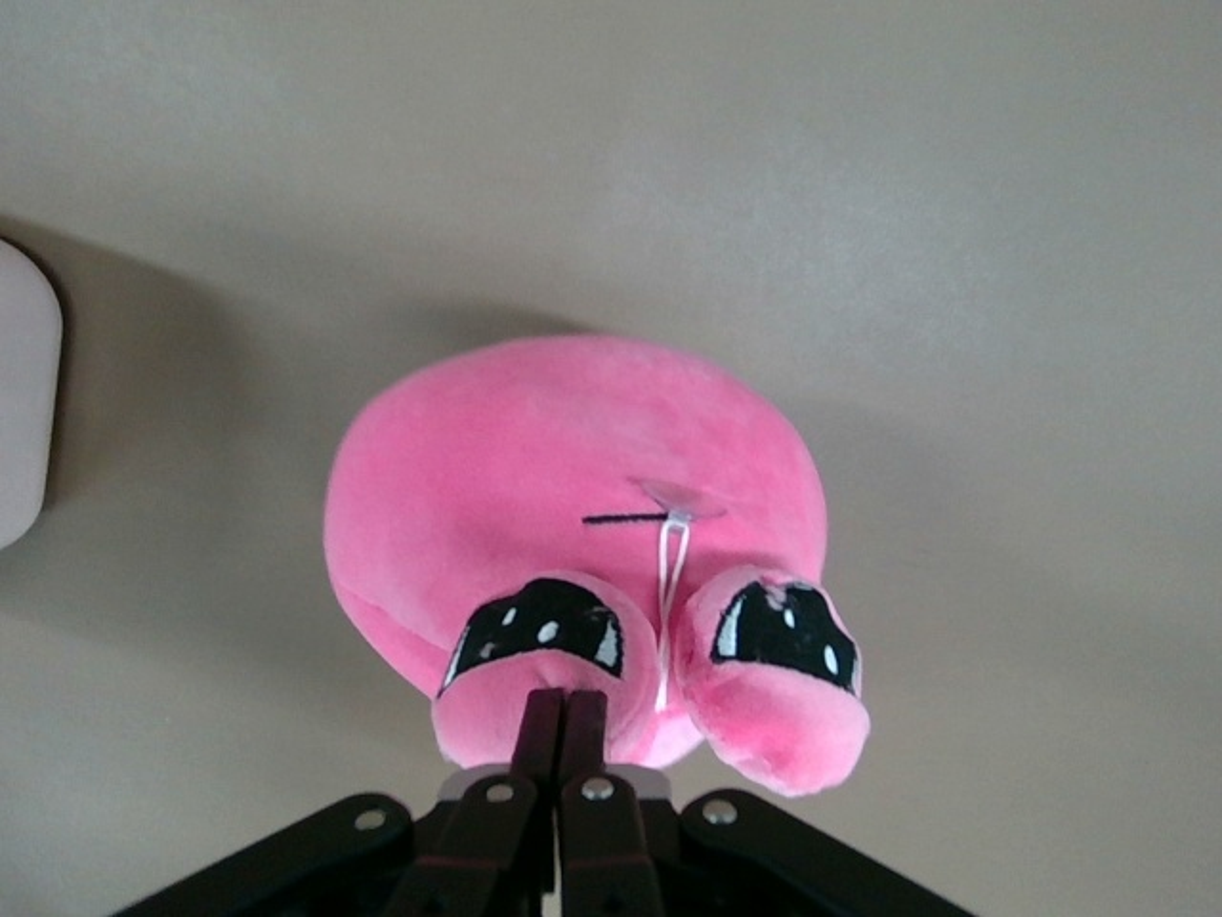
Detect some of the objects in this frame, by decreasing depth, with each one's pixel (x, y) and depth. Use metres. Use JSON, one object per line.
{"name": "white plastic object", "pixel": [31, 321], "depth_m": 0.403}
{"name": "pink plush toy", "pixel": [632, 522], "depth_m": 0.214}

